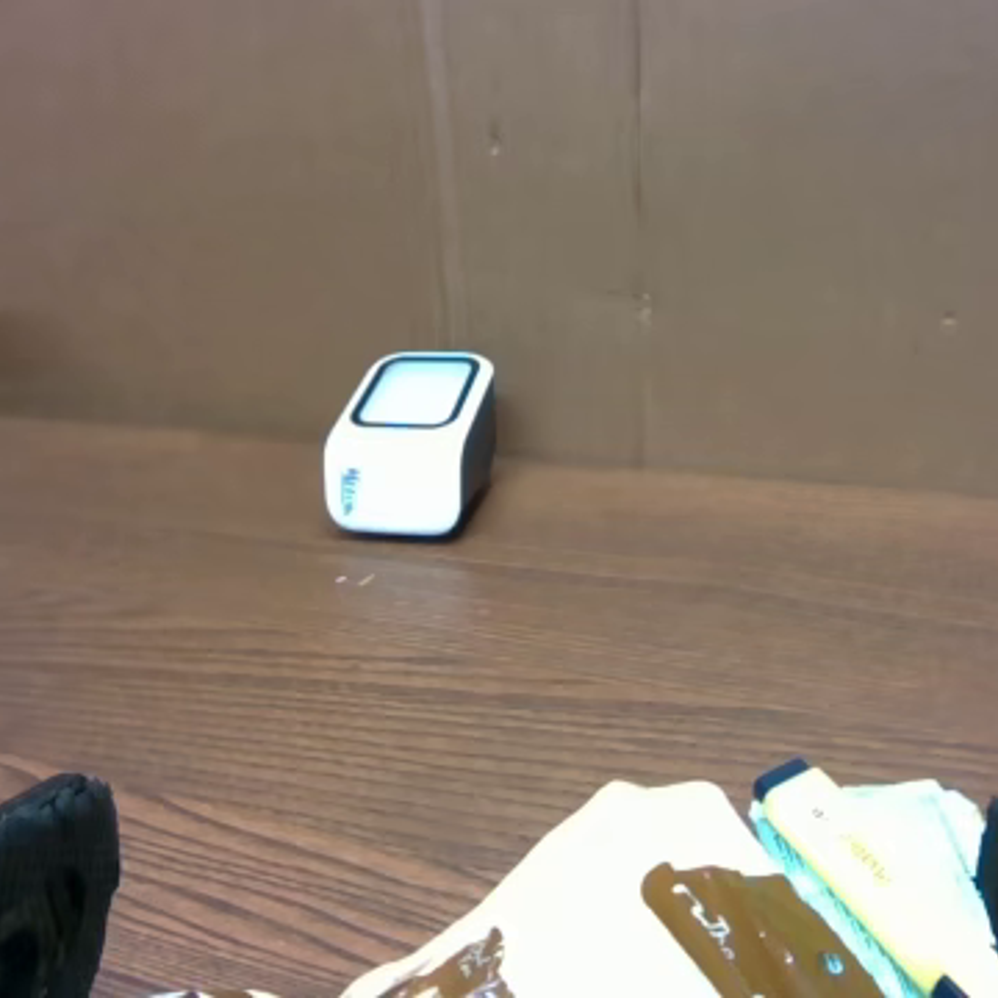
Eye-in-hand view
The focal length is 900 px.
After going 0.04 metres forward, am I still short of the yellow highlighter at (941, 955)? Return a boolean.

true

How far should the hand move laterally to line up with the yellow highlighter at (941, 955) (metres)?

right 0.108 metres

